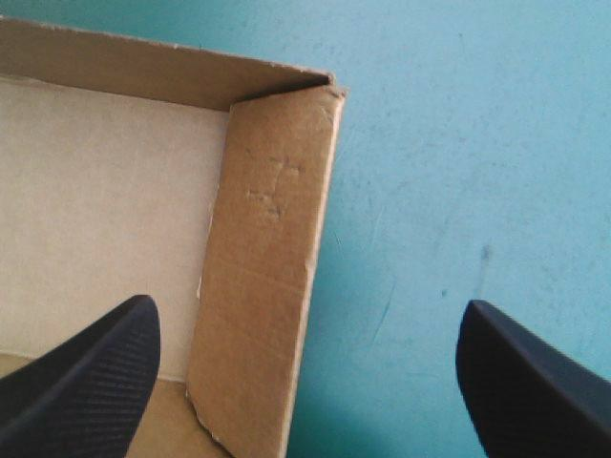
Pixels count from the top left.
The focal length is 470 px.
Question: From the fingertips, how far forward (along the gripper axis) is the box at (162, 164)? A rough figure will do.
Answer: About 0.19 m

Question: How far should you strafe to line up with the box at (162, 164)? A rough figure will do.
Answer: Left 0.09 m

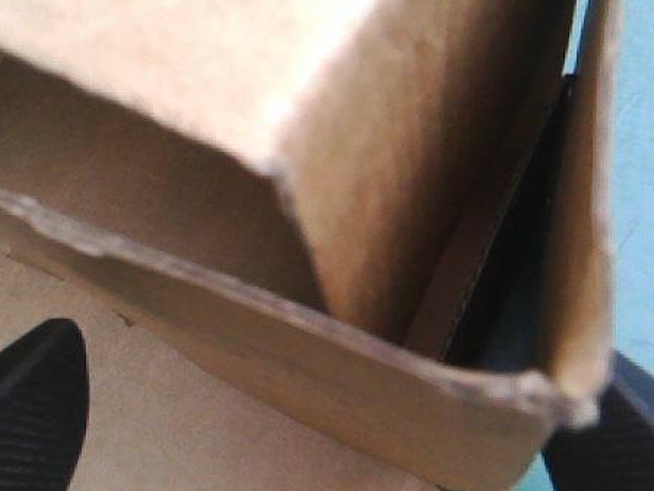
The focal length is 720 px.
Question: From the fingertips, how far forward (along the gripper axis) is the box at (222, 228)? A rough figure will do.
Answer: About 0.14 m

Question: How far should you strafe to line up with the box at (222, 228)? A rough figure will do.
Answer: Left 0.03 m

